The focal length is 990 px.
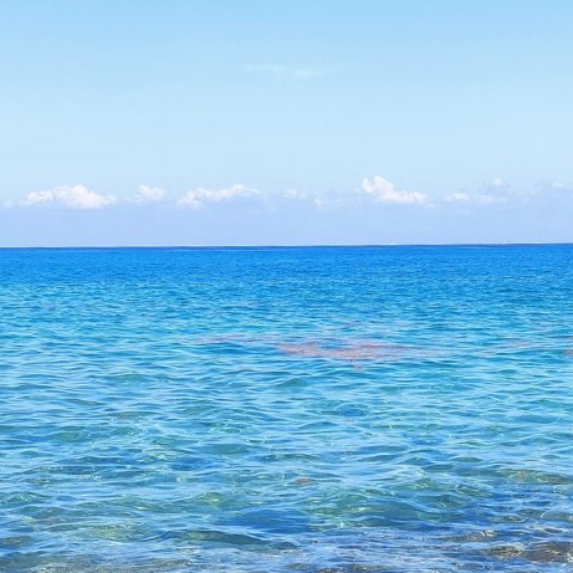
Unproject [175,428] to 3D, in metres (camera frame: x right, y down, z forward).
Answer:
(-2.24, 2.88, 19.83)

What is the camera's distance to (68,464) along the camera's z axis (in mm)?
16631

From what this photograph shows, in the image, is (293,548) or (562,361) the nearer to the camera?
(293,548)

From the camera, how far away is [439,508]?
1392 cm

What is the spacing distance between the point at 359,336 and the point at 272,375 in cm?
1228

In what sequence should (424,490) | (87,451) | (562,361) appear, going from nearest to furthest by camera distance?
(424,490)
(87,451)
(562,361)

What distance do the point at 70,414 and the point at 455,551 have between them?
11.4m

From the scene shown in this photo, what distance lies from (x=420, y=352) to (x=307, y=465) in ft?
56.1

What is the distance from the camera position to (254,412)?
2165cm

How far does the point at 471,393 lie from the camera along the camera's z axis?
23991 mm

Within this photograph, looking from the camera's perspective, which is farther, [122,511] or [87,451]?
[87,451]

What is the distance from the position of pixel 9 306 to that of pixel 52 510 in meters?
46.0

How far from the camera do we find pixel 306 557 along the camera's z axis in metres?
11.9

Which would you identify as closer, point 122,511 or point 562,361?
point 122,511

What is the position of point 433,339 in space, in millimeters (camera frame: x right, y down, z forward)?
(5510, 2059, 37377)

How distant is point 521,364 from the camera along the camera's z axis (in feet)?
96.1

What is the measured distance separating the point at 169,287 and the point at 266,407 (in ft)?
192

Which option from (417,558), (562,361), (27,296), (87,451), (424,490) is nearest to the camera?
(417,558)

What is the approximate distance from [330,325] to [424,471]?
28.7 m

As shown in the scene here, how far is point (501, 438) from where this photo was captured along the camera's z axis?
60.9ft

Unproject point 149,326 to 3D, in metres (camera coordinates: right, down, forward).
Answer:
(-6.12, 1.83, 44.26)

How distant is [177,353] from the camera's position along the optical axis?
109ft

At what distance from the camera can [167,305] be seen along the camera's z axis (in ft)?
193
